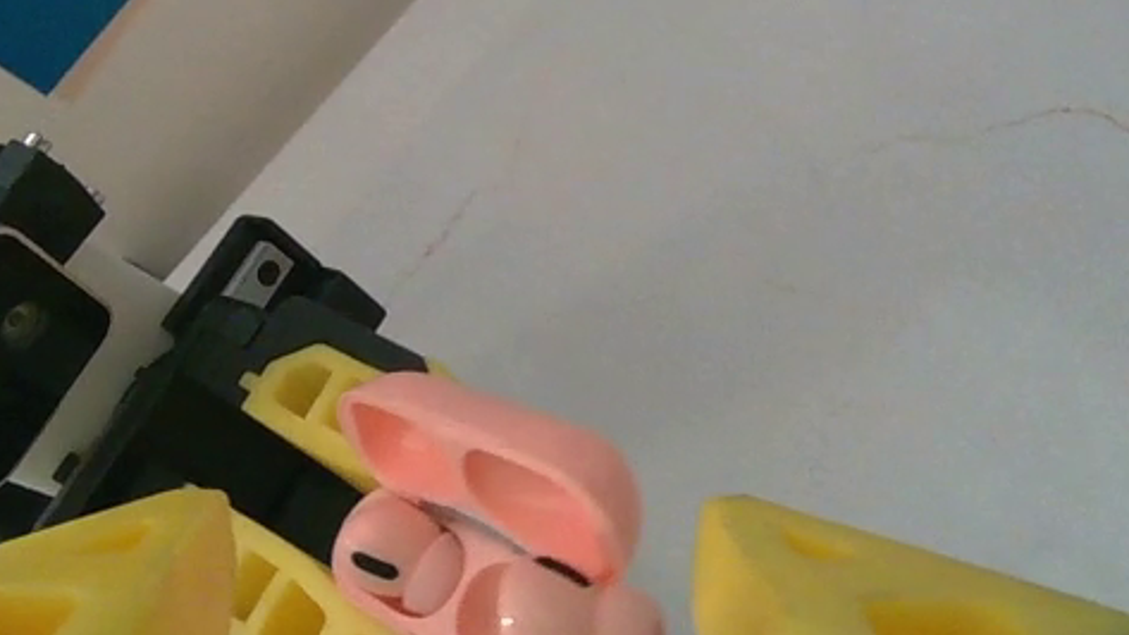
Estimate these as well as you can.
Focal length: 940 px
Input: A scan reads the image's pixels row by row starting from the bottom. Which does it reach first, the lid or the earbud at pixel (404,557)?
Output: The earbud.
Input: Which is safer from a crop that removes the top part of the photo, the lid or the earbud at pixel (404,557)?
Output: The earbud.
